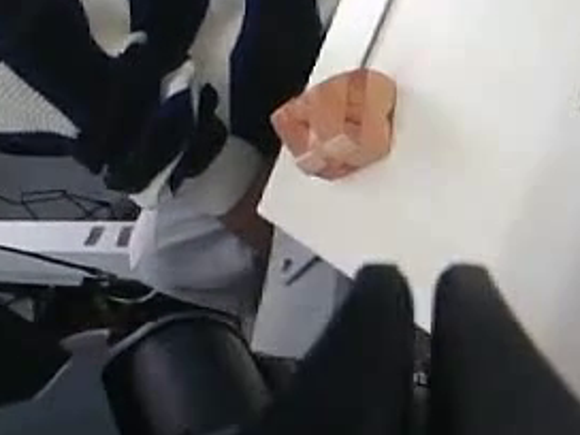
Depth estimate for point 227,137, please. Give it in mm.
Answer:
Estimated at 1119 mm.
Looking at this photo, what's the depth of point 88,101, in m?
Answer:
About 1.039 m from the camera.
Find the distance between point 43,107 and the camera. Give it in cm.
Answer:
102.5 cm, roughly.
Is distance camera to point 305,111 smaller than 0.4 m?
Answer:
No
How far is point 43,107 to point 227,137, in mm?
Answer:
Around 193 mm, point to point.
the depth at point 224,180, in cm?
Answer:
Depth: 113.8 cm.
